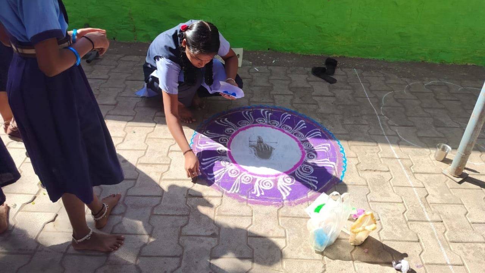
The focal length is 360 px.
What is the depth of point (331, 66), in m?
4.60
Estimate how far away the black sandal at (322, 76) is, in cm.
443.4
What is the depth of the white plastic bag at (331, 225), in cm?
226.0
